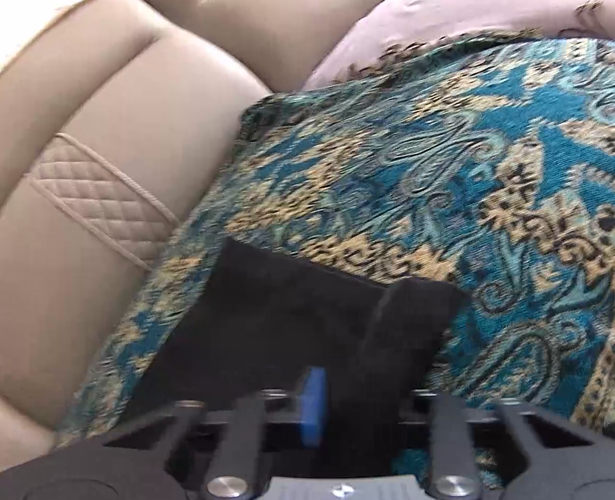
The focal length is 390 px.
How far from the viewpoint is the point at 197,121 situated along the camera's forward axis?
53.7cm

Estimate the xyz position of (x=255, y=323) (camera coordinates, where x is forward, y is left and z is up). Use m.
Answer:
(0.216, 0.030, -0.041)

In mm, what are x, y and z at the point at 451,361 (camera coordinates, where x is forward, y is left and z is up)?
(155, -61, -48)

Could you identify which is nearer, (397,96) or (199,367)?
(199,367)

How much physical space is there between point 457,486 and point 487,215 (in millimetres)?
159

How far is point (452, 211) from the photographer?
198mm

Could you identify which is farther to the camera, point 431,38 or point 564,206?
point 431,38

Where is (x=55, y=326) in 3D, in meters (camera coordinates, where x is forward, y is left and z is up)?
(0.444, 0.346, -0.096)

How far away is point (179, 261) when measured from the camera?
0.366 meters

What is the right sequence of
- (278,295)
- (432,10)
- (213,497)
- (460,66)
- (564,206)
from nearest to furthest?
(213,497) < (564,206) < (278,295) < (460,66) < (432,10)

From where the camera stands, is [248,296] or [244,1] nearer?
[248,296]

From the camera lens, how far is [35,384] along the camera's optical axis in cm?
42.9

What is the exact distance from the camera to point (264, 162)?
39.6 cm

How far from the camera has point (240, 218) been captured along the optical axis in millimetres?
331

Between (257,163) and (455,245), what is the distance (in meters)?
0.274

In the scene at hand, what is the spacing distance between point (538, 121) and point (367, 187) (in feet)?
0.393

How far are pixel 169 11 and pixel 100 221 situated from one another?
0.407 m

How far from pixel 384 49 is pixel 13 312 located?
2.035 ft

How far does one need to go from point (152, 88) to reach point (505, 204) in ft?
1.736

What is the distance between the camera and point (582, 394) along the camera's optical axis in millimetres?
116

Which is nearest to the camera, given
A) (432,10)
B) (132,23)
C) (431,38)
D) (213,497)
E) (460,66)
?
(213,497)

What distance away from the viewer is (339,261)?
221 millimetres

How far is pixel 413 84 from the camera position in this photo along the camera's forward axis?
1.069ft
